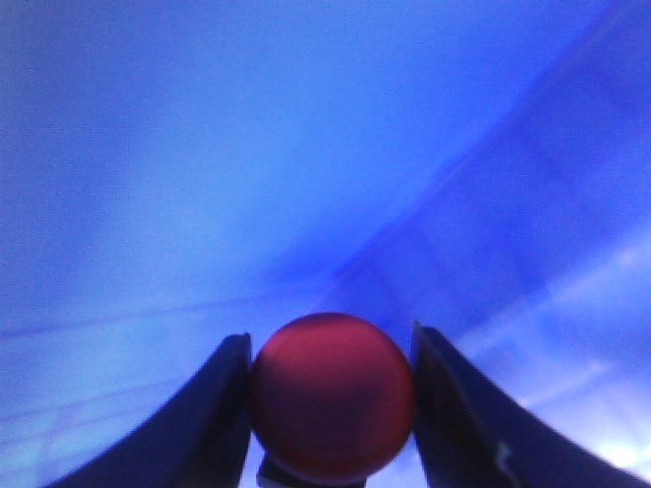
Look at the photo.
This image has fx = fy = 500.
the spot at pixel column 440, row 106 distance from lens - 122 mm
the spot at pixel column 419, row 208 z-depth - 160 mm
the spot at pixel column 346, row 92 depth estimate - 104 mm
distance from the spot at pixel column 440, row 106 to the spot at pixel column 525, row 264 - 51 mm
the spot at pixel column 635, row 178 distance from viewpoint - 120 mm
